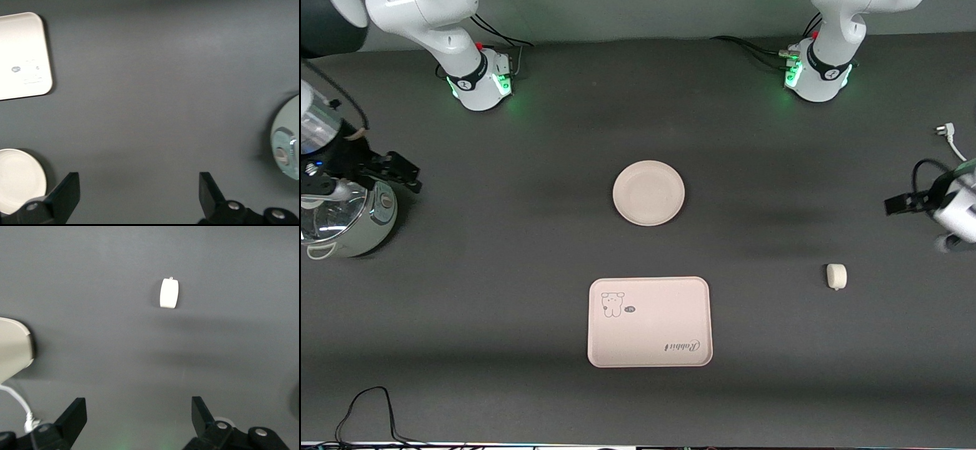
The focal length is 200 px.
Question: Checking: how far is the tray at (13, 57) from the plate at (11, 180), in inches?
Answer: 14.3

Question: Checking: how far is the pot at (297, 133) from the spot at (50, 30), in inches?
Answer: 25.7

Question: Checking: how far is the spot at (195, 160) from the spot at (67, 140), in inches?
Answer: 14.4

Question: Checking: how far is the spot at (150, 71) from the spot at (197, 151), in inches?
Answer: 10.0

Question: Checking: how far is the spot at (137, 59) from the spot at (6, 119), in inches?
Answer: 16.5

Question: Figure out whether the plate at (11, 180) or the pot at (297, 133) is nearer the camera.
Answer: pot

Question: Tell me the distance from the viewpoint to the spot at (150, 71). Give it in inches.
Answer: 21.3

